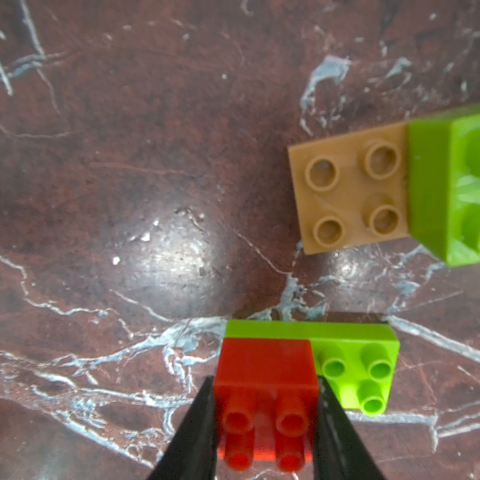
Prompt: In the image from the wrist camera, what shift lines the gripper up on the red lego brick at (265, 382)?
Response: Right 0.0 centimeters / up 1.5 centimeters

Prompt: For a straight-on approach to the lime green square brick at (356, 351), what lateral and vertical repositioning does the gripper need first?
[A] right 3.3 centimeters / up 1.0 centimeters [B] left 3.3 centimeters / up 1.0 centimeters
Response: A

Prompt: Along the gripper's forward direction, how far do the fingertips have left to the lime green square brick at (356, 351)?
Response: 0.7 centimeters

